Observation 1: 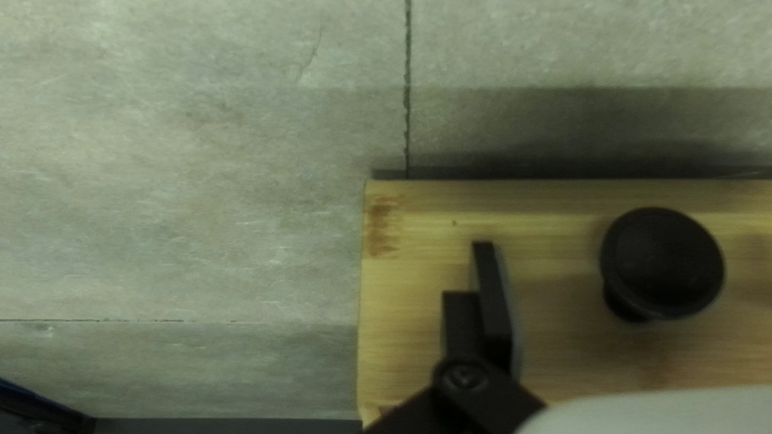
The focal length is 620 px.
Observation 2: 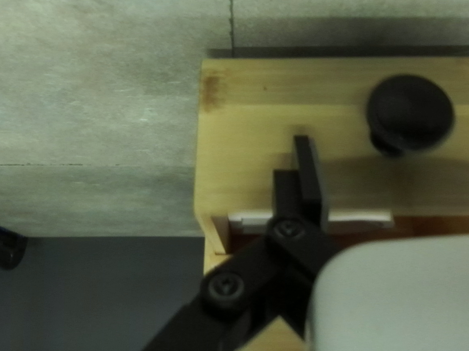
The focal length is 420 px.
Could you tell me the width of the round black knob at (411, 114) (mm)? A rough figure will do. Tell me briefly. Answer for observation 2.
Best guess: 32mm.
